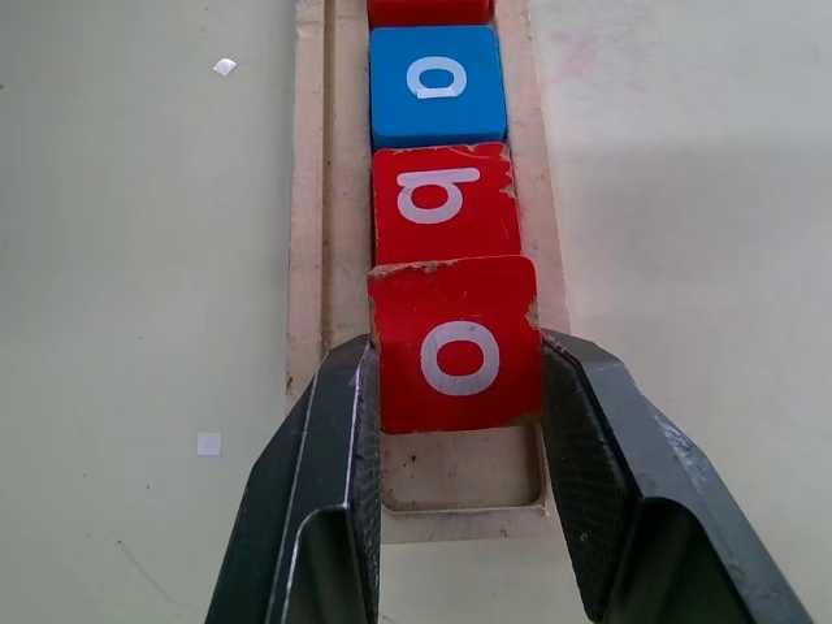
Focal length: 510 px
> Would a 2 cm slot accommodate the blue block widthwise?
no
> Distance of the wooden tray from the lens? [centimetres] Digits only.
10.6
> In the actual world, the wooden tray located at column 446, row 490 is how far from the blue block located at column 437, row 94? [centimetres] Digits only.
9.0
